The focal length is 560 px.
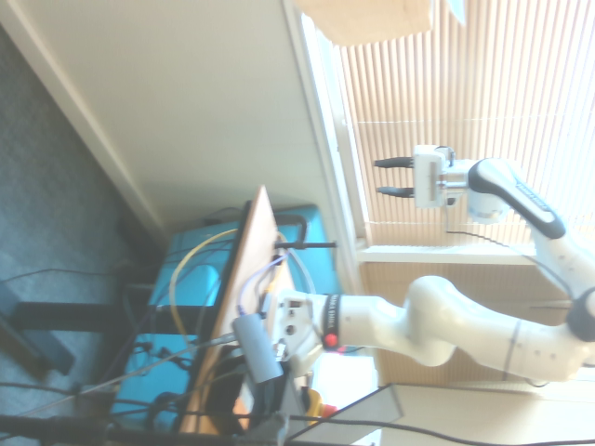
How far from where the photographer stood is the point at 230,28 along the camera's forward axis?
1.510m

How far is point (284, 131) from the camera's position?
1.747 metres

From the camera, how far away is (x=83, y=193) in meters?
1.812

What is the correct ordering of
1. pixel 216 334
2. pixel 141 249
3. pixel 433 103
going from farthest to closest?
pixel 141 249 > pixel 433 103 > pixel 216 334

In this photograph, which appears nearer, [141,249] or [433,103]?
[433,103]

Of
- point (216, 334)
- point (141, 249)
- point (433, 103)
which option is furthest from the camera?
point (141, 249)

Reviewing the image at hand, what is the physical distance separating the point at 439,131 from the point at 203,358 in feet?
3.419

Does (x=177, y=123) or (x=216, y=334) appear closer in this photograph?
(x=216, y=334)

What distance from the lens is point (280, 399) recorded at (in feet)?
3.079

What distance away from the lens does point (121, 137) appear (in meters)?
1.803

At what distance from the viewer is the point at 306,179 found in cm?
189.6

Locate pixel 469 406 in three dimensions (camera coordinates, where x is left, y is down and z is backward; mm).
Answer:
(-769, 858, -2573)

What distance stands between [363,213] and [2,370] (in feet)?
3.969

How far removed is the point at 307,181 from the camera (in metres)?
1.903

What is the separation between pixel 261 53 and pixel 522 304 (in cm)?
140.8

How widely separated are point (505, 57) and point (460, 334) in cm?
78.4

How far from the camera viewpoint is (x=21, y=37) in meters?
1.549

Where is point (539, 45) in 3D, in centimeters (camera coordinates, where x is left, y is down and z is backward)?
(-60.7, -43.3, -143.6)

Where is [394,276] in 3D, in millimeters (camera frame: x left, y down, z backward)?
(-377, 234, -2224)

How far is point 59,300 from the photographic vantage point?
1.705 m

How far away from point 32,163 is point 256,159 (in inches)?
25.85

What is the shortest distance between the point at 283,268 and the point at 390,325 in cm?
26.4

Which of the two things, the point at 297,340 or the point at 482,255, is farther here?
the point at 482,255
